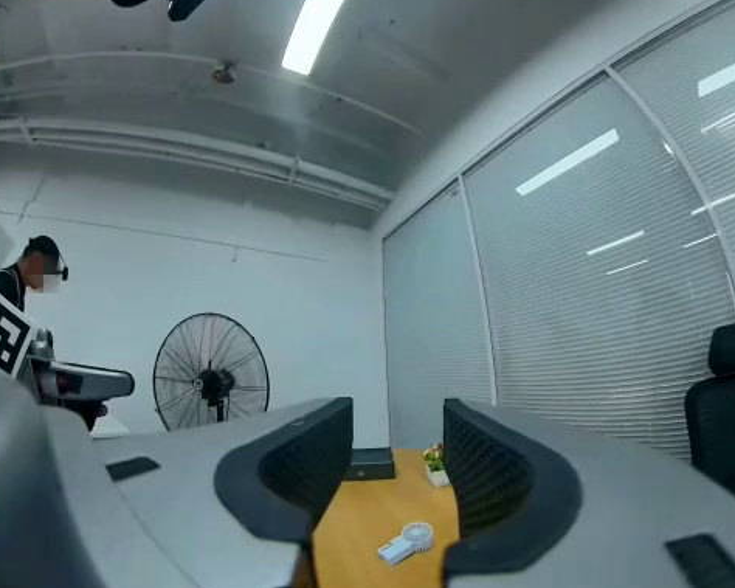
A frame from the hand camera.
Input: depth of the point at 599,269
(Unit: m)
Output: 0.692 m.
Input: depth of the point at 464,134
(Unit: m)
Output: 1.478 m.
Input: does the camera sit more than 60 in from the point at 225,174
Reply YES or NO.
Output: YES.
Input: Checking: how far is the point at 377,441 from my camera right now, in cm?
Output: 200.1 cm.
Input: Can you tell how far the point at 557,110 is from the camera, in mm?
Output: 825 mm.
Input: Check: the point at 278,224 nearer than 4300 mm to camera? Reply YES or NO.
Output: YES.
